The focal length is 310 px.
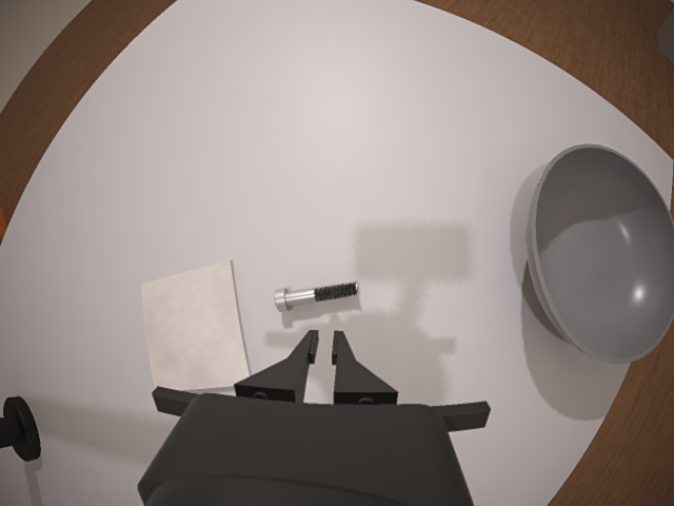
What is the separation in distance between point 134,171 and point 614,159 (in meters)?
0.429

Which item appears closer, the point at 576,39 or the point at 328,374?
the point at 328,374

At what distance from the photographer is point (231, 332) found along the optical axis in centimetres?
21.0

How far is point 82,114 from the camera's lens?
31.2 centimetres

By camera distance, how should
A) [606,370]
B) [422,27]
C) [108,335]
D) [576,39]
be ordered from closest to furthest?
[606,370] < [108,335] < [422,27] < [576,39]

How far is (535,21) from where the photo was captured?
3.469ft

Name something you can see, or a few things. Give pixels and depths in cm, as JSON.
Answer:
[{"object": "bowl", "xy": [603, 254], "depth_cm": 18.4}, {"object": "bolt", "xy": [312, 295], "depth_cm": 20.0}, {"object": "tile", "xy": [195, 329], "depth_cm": 21.4}]

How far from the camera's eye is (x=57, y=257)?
25.9cm

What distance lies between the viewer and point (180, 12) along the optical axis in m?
0.333

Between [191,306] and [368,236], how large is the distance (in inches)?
5.64

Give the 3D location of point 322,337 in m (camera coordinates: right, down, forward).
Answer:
(-0.010, 0.057, 0.205)

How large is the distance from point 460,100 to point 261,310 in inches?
9.31

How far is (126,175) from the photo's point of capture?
264 millimetres

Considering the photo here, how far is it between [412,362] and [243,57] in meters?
0.330

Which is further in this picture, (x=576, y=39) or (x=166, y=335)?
(x=576, y=39)

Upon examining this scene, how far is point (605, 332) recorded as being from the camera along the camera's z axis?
0.530 ft

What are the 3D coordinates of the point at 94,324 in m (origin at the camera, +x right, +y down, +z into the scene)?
(-0.236, 0.069, 0.233)

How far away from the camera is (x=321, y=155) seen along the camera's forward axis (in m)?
0.236
